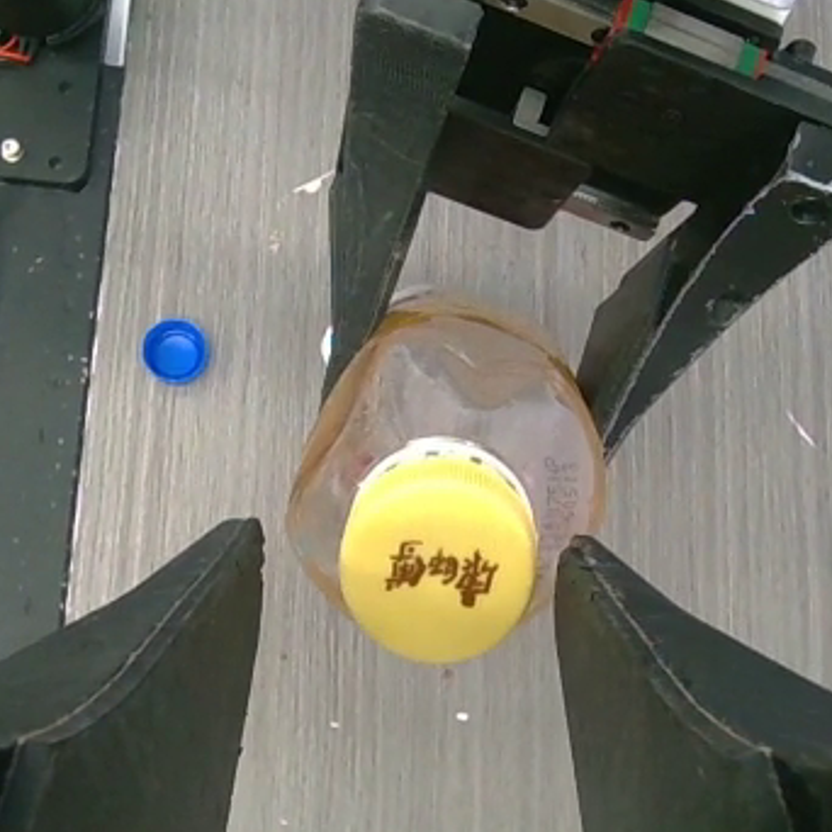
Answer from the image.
Operator: Suppose the camera sits at the origin with axes x right, y down, z forward. Where, in cm, is the bottle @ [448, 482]?
Robot: (0.4, 0.7, 13.7)
